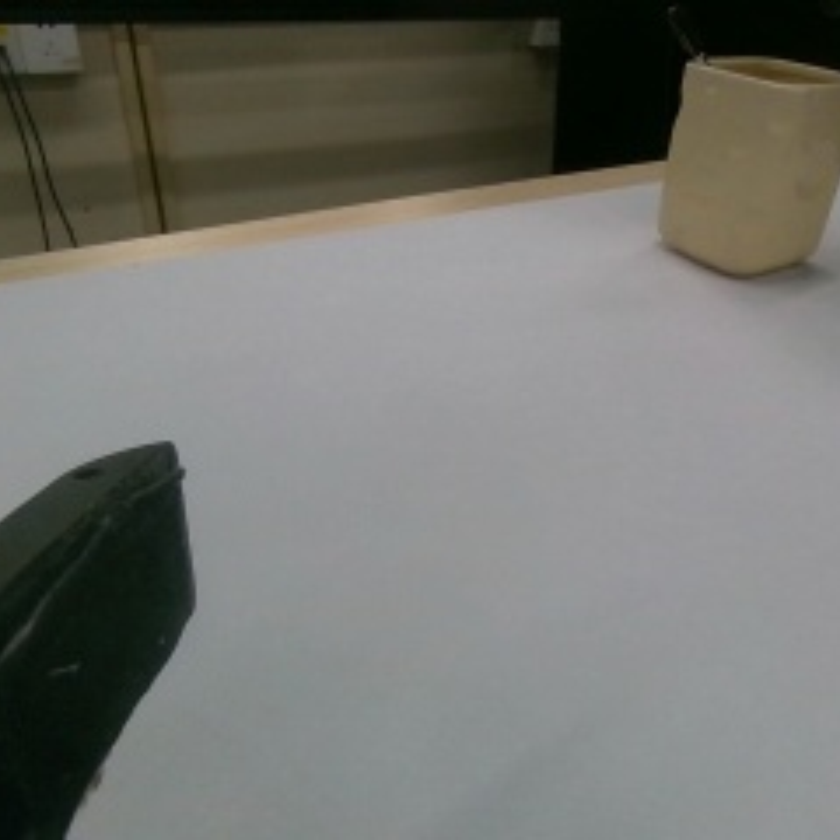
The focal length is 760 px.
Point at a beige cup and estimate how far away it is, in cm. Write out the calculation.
Pixel: (771, 113)
Edges: (669, 150), (838, 183)
Size in the image = √((838 - 669)² + (183 - 150)²) = 172 px
Physical size ≈ 9.8 cm
Distance from the camera = focal length · physical size / size in the image = 760 · 9.8 / 172 = 43.3 cm
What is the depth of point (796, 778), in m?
0.187
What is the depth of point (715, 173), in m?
0.431
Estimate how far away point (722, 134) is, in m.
0.420
